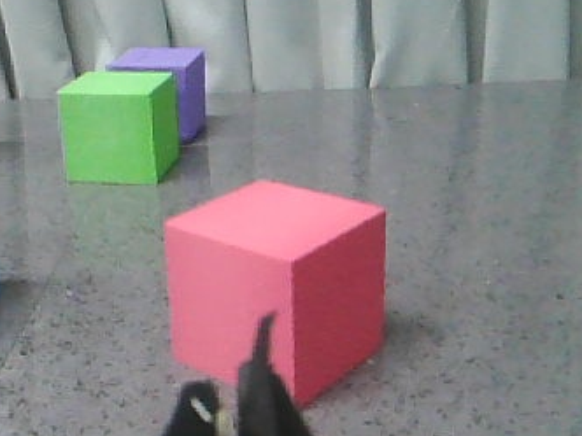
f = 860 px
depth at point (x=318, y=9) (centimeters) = 74
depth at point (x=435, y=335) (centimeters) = 36
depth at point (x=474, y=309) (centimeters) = 38
